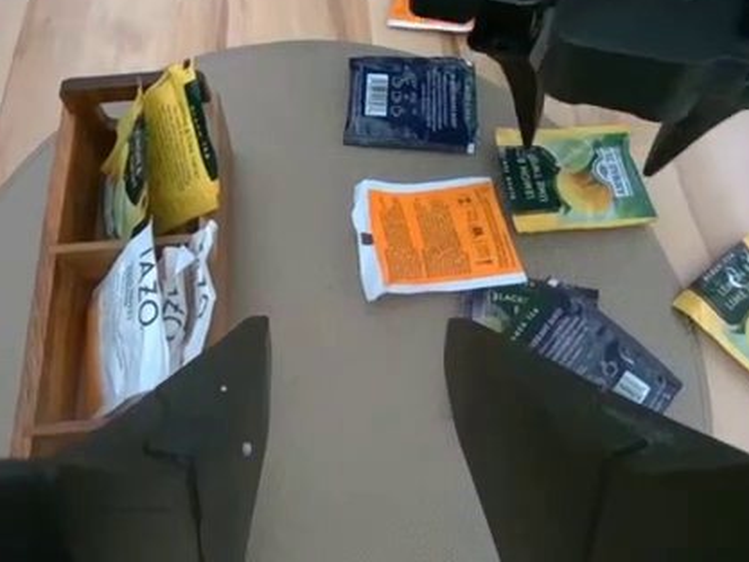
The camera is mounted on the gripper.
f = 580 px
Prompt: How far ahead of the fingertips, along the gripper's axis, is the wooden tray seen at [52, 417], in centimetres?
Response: Approx. 9.0 cm

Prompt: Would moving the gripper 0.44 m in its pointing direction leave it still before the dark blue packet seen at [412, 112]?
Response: Nope

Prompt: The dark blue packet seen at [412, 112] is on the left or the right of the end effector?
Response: Right

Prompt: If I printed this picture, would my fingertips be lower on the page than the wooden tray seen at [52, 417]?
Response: Nope

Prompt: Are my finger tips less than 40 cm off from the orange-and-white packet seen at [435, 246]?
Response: Yep

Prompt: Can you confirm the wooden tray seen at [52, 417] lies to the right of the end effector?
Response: Nope

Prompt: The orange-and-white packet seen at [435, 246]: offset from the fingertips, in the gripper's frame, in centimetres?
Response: Right: 5.3 cm; down: 5.0 cm; forward: 18.0 cm

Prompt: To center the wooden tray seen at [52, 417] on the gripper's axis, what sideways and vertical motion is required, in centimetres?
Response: Left: 11.0 cm; down: 8.6 cm

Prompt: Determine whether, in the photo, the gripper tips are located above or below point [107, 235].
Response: Below

